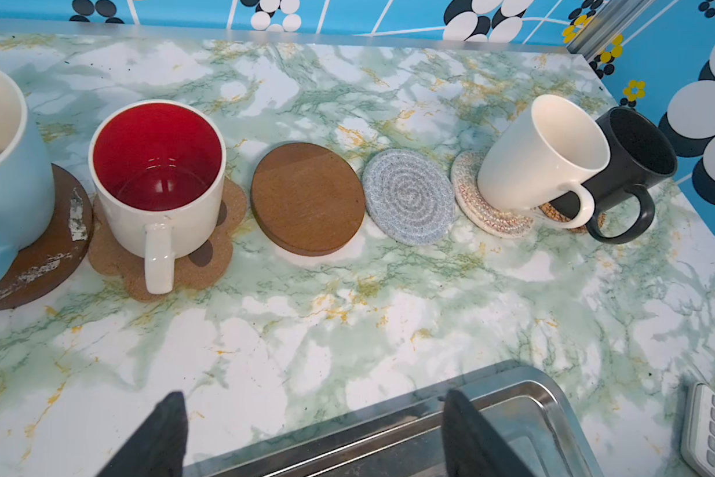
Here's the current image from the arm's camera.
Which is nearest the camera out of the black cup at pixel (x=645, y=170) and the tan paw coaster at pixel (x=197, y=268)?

The tan paw coaster.

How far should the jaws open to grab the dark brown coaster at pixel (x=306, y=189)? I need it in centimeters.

10.9 cm.

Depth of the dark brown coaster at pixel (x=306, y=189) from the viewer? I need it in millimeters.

371 mm.

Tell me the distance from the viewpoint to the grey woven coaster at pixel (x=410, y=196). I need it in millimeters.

405 mm.

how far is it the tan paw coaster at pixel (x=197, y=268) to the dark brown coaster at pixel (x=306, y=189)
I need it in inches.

4.7 in.

